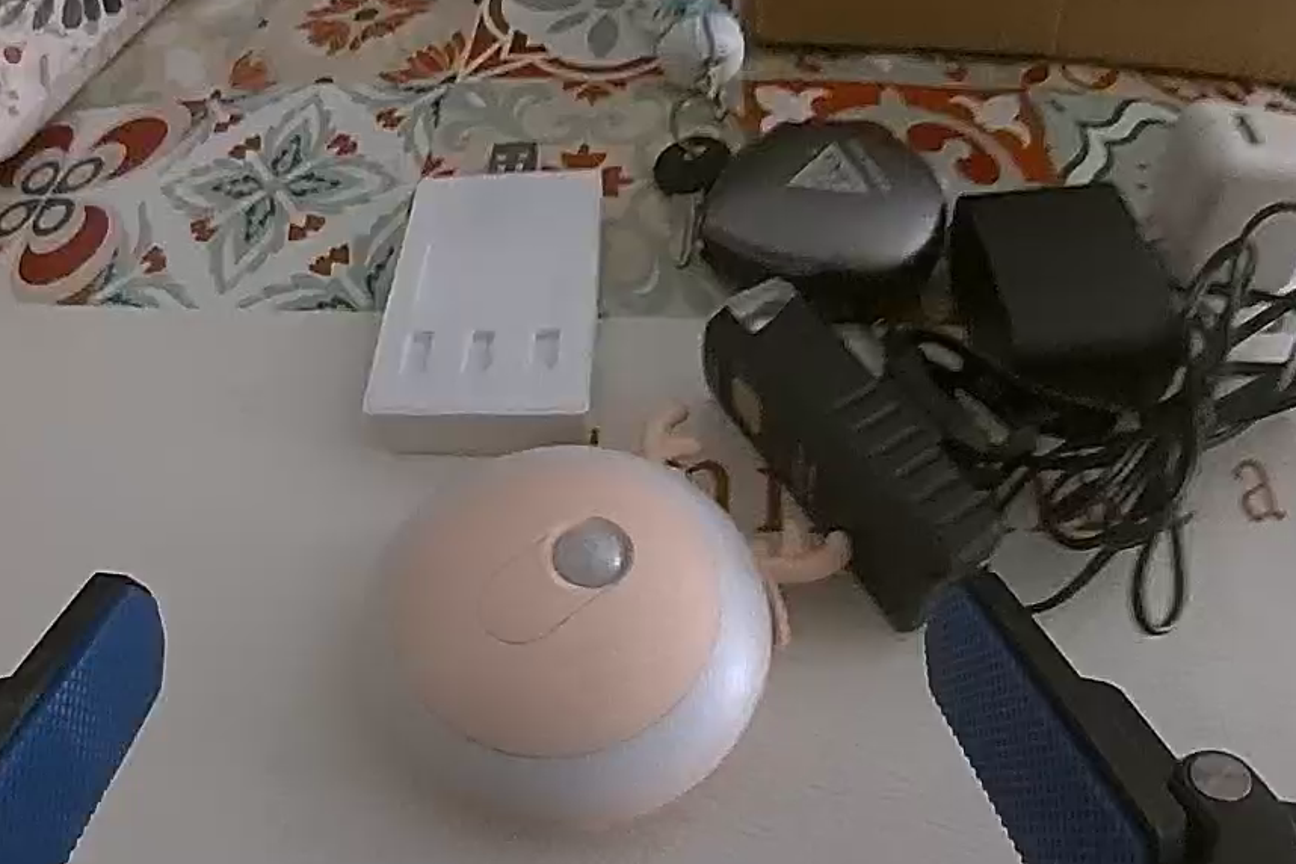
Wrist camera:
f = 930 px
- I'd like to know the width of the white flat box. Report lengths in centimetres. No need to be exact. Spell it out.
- Five centimetres
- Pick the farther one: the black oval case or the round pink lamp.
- The black oval case
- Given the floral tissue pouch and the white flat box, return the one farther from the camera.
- The floral tissue pouch
